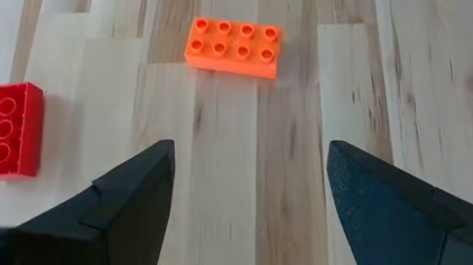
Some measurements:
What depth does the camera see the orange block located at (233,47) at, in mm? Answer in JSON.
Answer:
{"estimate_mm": 248}
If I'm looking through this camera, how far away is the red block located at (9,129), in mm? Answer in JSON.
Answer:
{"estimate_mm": 248}
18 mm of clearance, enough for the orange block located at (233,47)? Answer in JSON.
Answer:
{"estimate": false}
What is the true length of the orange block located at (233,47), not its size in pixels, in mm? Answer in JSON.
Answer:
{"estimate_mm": 63}
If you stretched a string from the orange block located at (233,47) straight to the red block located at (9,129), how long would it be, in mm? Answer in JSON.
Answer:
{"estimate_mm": 164}
